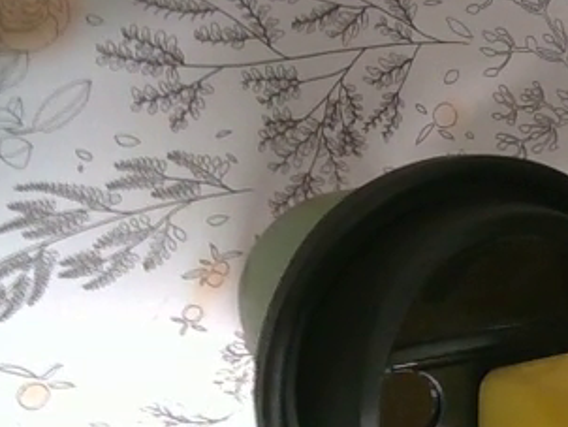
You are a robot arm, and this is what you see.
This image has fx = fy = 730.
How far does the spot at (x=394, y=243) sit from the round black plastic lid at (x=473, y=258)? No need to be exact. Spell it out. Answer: Fourteen millimetres
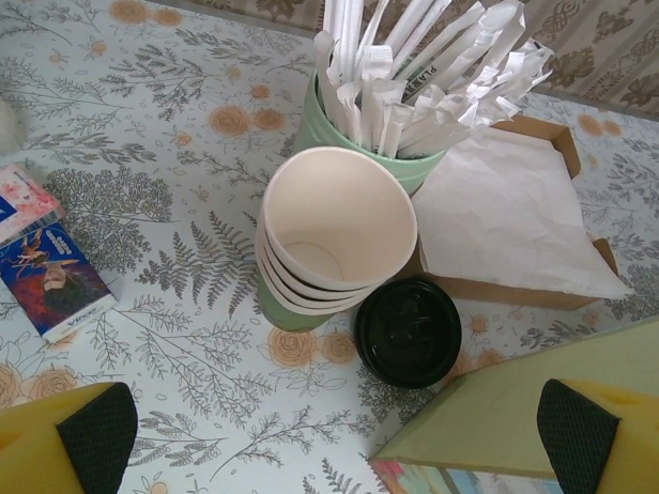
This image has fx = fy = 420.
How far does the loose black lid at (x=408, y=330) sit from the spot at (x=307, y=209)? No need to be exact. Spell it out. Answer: One hundred forty-seven millimetres
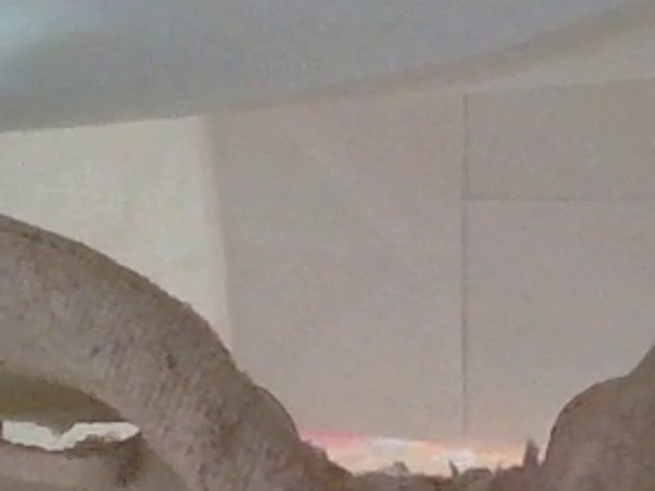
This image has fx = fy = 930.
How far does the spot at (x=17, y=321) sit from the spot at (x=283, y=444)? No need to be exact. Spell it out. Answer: Twenty-three millimetres
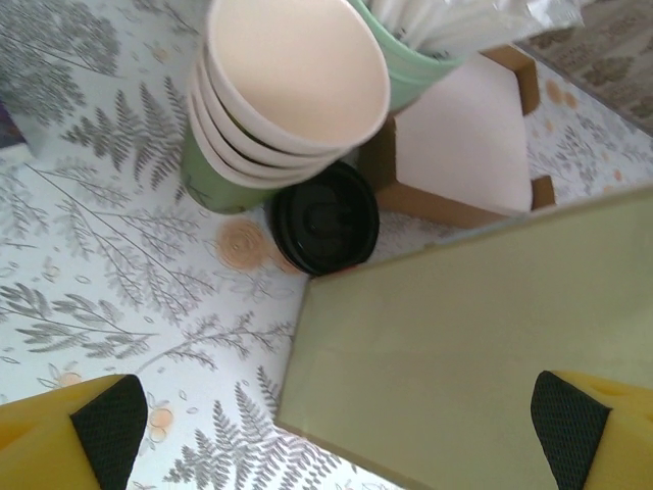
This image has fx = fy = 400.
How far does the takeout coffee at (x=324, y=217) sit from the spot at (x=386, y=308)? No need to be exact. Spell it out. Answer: One hundred seventeen millimetres
